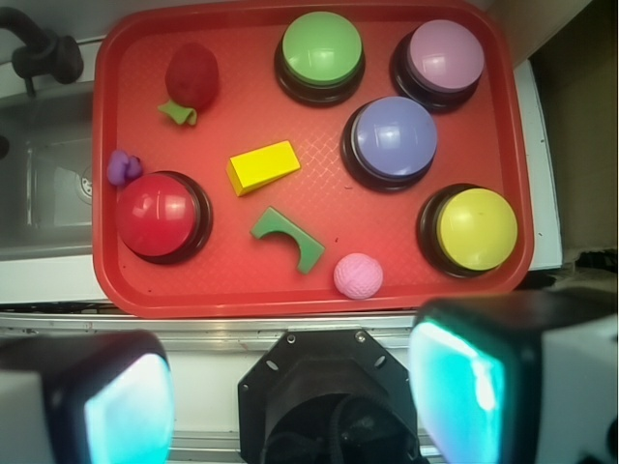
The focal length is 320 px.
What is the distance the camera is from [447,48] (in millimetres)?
290

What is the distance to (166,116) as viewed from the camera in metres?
0.320

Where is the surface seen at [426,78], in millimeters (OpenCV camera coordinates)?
(125, -149, 292)

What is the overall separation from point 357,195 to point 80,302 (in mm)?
305

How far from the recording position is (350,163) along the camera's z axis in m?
0.307

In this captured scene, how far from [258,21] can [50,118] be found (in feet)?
0.823

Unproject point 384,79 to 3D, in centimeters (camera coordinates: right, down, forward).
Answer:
(9.3, -16.2, 32.2)

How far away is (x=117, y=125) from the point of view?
1.047 feet

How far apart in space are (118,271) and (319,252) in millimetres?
199

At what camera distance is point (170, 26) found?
0.320 metres

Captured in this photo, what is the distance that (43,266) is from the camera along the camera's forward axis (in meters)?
0.323

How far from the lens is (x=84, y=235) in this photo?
32.4cm

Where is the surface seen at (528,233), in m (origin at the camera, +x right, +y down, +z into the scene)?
(0.238, -0.003, 0.310)

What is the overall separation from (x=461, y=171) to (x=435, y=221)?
0.243 ft

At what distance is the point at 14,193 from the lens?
328mm

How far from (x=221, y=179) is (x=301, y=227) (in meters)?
0.092

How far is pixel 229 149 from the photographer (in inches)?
12.49

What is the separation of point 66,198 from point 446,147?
1.322 feet
